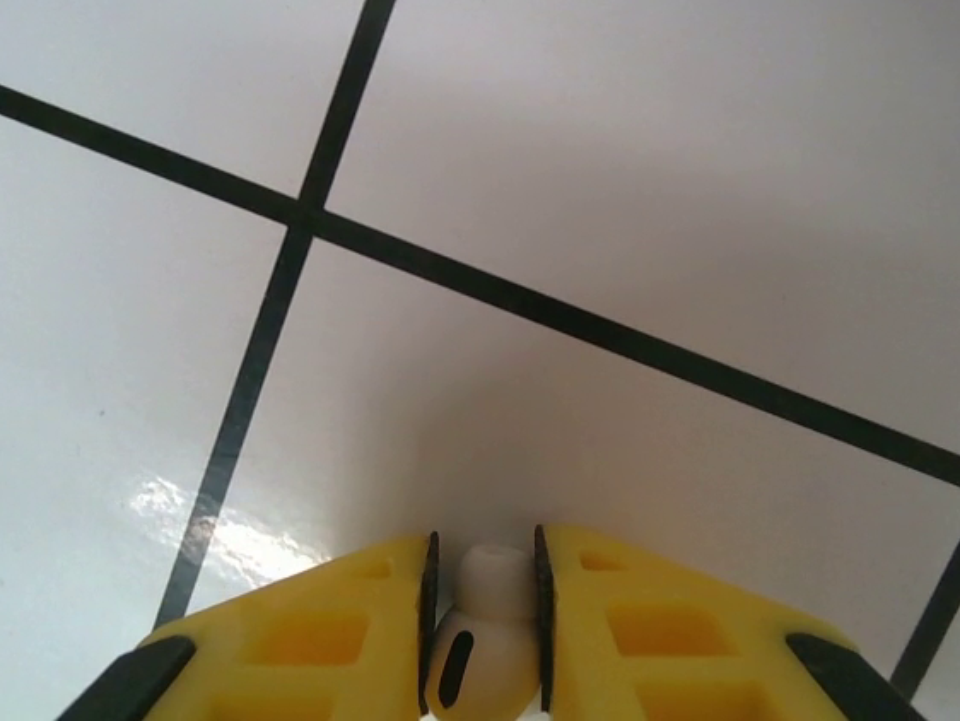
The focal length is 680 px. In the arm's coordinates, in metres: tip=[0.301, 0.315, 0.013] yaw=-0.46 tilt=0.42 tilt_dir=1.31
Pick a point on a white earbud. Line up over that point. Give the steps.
White earbud: at (487, 653)
Going straight down, the gripper lands at: (485, 567)
Error right in the picture ≈ 0.001 m
Error up in the picture ≈ -0.009 m
Picture right, in the arm's axes = (cos(yaw), sin(yaw)) = (cos(-0.46), sin(-0.46)) = (0.896, -0.444)
Picture up, in the arm's axes = (-sin(yaw), cos(yaw)) = (0.444, 0.896)
Move = error right * picture right + error up * picture up = 0.001 * (0.896, -0.444) + (-0.009) * (0.444, 0.896) = (-0.003, -0.009) m
Target = tip + move = (0.301, 0.315) + (-0.003, -0.009) = (0.298, 0.306) m
Distance to move = sqrt((-0.003)^2 + (-0.009)^2) = 0.009 m
Lined up before the move (within 0.02 m)? 0.009 < 0.02, so yes
